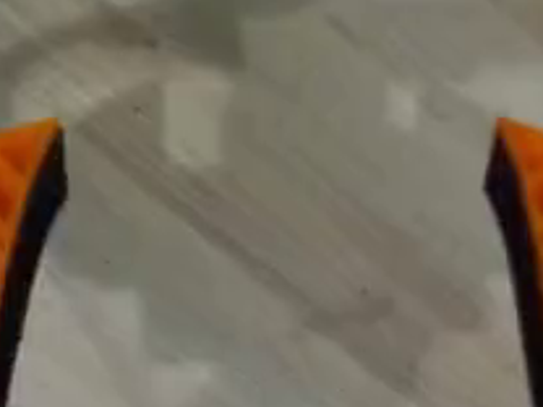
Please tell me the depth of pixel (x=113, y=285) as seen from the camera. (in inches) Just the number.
14.4

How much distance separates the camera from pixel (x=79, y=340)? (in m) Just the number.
0.369

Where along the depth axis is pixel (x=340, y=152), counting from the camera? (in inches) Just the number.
14.4

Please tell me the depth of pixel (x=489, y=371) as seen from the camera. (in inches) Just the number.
15.4

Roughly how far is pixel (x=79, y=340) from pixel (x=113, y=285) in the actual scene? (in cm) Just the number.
2.5

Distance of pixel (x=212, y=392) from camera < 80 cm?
yes

